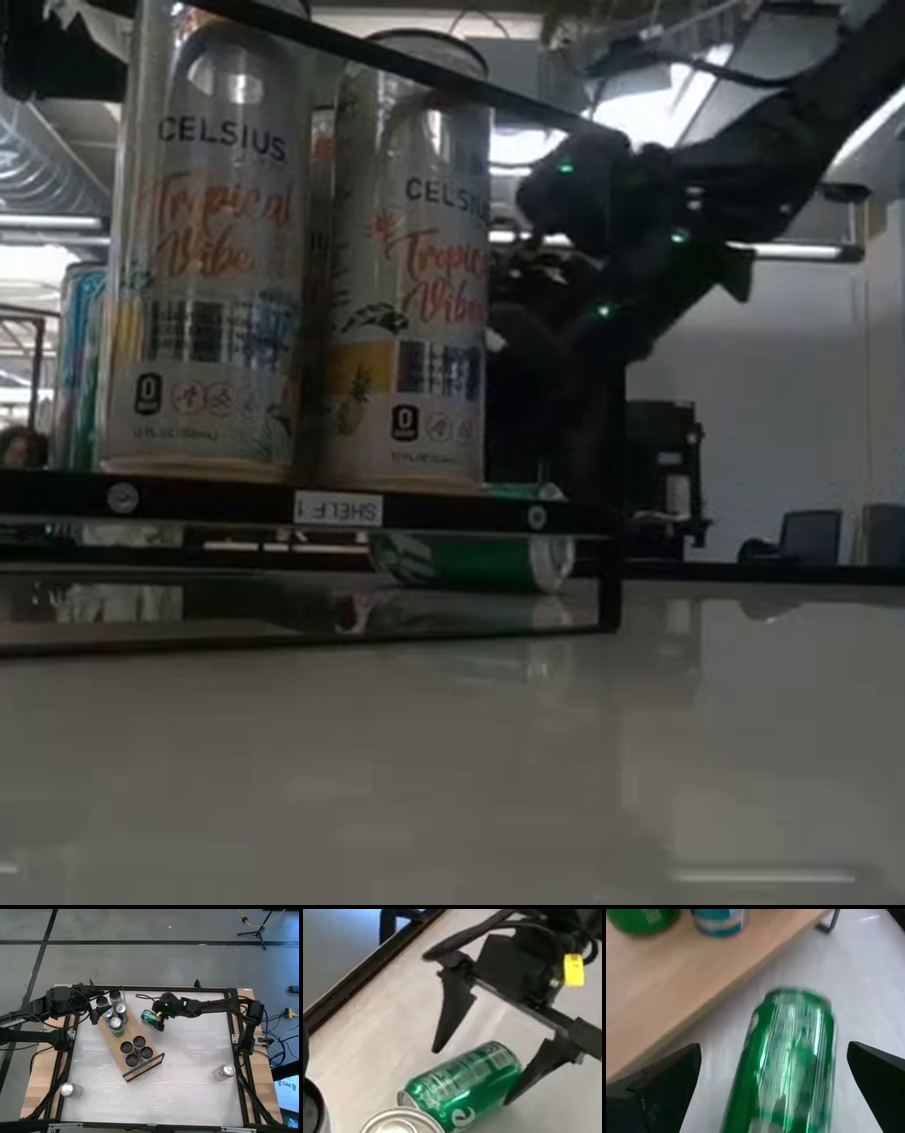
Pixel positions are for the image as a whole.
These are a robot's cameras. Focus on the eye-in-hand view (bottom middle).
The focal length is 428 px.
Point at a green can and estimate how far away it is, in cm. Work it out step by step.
Position in the image: (466, 1083)
Endpoints: (448, 1060), (478, 1118)
Apparent size = √((478 − 448)² + (1118 − 1060)²) = 65 px
Actual size ≈ 6.0 cm
Depth = focal length × actual size / apparent size = 428 × 6.0 / 65 = 39.5 cm
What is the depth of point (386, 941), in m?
0.669
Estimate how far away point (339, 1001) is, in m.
0.562
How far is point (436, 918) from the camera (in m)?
0.745
